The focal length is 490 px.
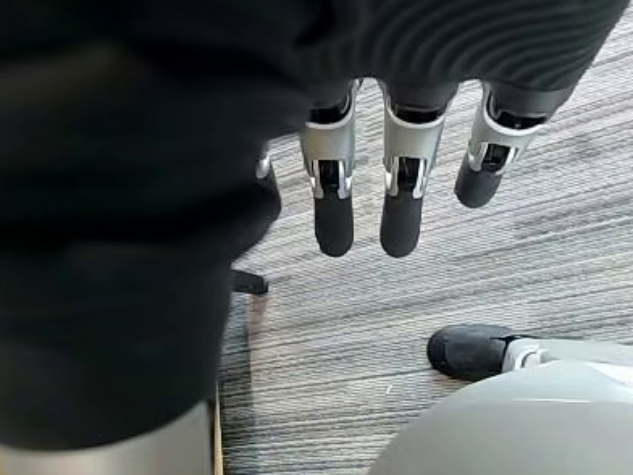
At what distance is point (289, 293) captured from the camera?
0.689 meters

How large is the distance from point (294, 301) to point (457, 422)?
550 millimetres

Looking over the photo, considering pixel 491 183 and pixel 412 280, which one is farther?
pixel 412 280

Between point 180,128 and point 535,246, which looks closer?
point 180,128

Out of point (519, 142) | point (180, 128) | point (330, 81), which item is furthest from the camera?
point (519, 142)

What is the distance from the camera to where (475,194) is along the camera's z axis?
0.178 metres

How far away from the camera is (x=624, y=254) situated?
0.485m

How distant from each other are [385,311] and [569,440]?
489mm

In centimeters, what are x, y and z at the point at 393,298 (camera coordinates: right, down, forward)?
(9.7, 7.6, 60.8)

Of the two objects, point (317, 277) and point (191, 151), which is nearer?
point (191, 151)

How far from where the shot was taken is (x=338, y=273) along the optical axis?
65.4 centimetres

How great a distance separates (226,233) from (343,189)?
0.113m

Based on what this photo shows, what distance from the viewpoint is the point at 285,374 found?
2.195 feet

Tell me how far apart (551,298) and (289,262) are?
350 millimetres

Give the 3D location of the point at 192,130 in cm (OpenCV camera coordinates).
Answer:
(-1.3, -1.1, 5.3)

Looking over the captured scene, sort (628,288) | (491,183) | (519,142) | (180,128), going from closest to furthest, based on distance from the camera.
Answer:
(180,128) < (519,142) < (491,183) < (628,288)

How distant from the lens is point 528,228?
539 mm

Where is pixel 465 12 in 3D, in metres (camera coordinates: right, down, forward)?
(0.021, -0.031, 0.068)

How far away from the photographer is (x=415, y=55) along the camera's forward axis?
0.076 metres

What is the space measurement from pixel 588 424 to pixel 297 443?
0.566 metres

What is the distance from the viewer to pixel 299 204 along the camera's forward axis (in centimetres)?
70.6

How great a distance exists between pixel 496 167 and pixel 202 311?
0.412 feet

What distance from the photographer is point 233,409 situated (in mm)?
703
